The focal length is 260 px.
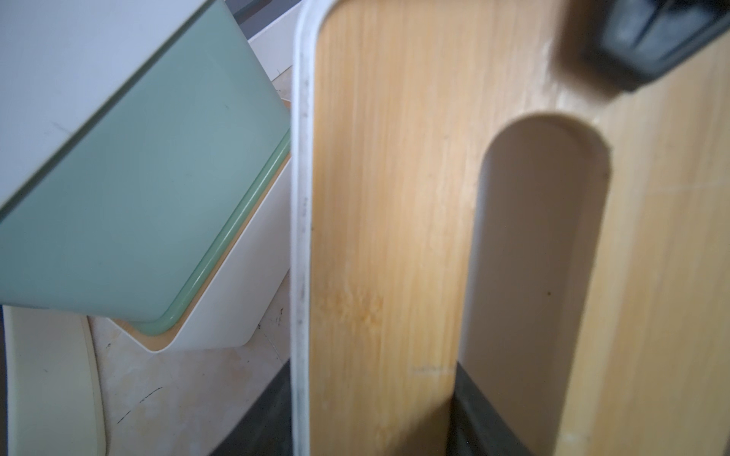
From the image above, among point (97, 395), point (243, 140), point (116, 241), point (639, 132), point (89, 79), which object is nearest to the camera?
point (639, 132)

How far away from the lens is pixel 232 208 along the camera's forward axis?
186mm

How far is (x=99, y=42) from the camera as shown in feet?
0.323

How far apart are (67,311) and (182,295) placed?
51 millimetres

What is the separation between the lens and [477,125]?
61 mm

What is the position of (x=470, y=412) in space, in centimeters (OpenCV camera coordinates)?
(2.7, 4.6, 6.7)

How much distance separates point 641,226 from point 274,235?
0.725 ft

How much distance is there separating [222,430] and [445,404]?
10.17 inches

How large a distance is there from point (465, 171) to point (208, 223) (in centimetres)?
17.2

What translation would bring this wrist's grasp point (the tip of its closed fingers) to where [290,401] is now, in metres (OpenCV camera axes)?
(-0.022, -0.004, -0.023)

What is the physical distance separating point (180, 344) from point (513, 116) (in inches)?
8.86

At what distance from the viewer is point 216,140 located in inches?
6.10

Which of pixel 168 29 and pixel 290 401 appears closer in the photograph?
pixel 290 401

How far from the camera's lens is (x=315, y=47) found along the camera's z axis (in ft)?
0.187

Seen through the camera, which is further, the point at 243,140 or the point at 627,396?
the point at 243,140

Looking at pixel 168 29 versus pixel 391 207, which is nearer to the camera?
pixel 391 207

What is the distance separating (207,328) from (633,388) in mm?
233

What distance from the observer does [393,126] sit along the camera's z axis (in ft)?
0.197

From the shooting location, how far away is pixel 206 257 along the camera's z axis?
7.10 inches

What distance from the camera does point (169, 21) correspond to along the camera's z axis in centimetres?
11.5

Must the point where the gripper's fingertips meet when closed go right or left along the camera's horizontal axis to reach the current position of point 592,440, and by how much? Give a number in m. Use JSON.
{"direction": "right", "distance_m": 0.065}

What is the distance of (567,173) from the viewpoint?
0.070 metres

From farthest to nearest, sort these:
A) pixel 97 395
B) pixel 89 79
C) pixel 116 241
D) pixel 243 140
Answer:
pixel 97 395 > pixel 243 140 > pixel 116 241 > pixel 89 79

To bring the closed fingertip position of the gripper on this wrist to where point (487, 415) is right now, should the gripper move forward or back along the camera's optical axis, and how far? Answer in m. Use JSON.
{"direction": "back", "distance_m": 0.028}

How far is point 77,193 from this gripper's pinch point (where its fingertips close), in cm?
14.0

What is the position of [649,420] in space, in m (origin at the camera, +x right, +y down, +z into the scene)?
(0.082, 0.053, 0.075)

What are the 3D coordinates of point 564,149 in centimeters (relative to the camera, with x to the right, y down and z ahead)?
(5.3, -1.9, 7.0)
